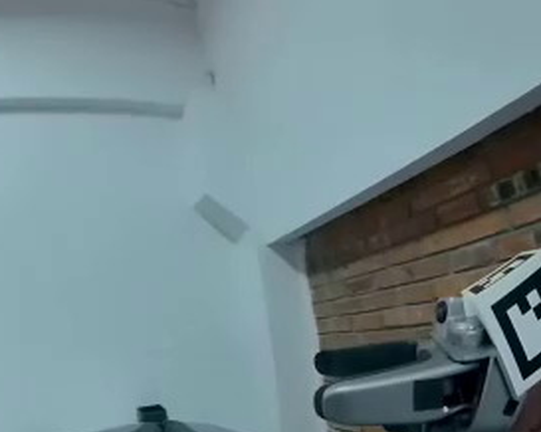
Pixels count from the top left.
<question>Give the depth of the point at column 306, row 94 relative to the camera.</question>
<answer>About 116.1 cm</answer>
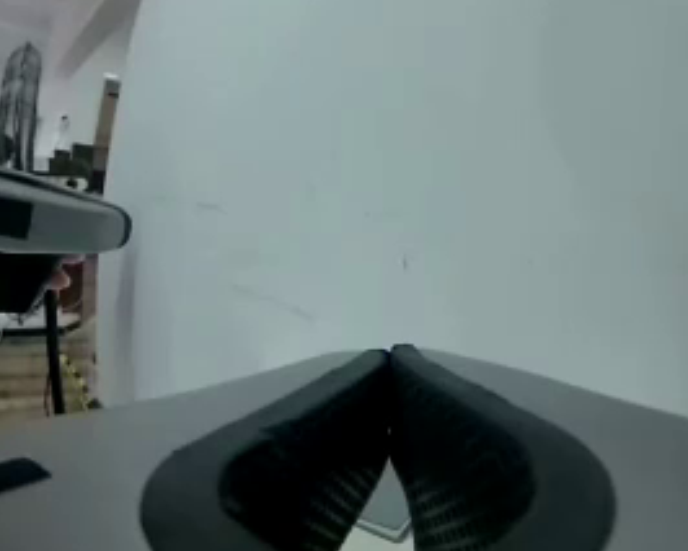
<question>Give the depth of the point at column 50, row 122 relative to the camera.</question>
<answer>About 381.6 cm</answer>
